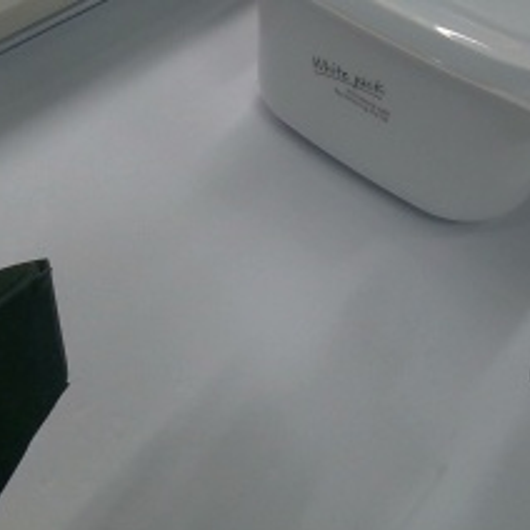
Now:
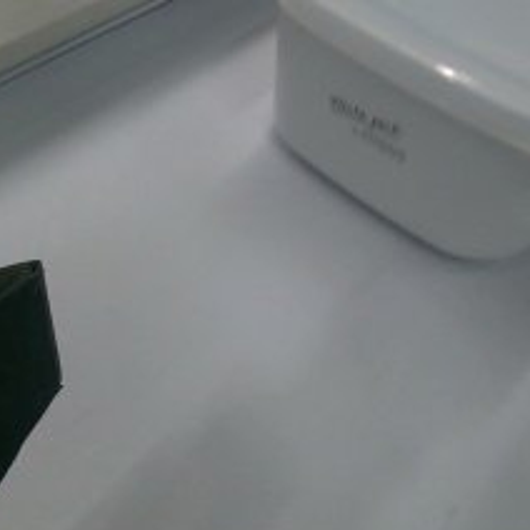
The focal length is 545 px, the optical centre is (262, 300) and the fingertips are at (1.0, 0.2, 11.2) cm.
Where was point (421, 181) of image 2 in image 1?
[408, 141]
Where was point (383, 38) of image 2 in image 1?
out of view
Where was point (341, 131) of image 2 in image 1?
[325, 93]
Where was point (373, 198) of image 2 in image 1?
[361, 164]
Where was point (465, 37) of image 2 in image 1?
out of view
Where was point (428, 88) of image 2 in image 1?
[410, 42]
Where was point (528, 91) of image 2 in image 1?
[512, 39]
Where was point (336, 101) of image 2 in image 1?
[318, 62]
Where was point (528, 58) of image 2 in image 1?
[512, 8]
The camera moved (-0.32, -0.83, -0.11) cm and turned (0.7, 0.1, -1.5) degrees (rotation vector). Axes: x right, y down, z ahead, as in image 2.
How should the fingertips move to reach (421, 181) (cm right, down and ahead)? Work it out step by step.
Match in image 1: (408, 141)
Lens distortion: small
Corrected for the turn = (408, 141) rotated by (-0.7, -0.1, 1.5) degrees = (410, 152)
Parallax in y = 152 - 181 = -29 px
Pixels from centre = 152 - 300 = -148 px
Depth = (focal length · move down - pixels from centre · move ahead) / parallax = (545 · (-0.83) - (-148) · (-0.11)) / (-29) = (-452.35 - 16.28) / (-29) = -468.63 / (-29) = 16.2 cm
Right of the camera = (x - centre x) · depth / focal length = (421 - 262) · 16.2 / 545 = 4.7 cm
Down from the camera = (y - centre y) · depth / focal length = (181 - 300) · 16.2 / 545 = -3.5 cm
Offset = (right, down, depth) - fingertips = (4.7, -3.5, 16.2) - (1.0, 0.2, 11.2) = (3.7, -3.7, 5.0) cm
Between the fingers? no
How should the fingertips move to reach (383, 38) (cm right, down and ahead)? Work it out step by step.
Match in image 1: out of view, so can't triangulate
Depth ≈ 13.7 cm
Right of the camera = (x - centre x) · depth / focal length = (383 - 262) · 13.7 / 545 = 3.0 cm
Down from the camera = (y - centre y) · depth / focal length = (38 - 300) · 13.7 / 545 = -6.6 cm
Offset = (right, down, depth) - fingertips = (3.0, -6.6, 13.7) - (1.0, 0.2, 11.2) = (2.0, -6.8, 2.5) cm
Between the fingers? no
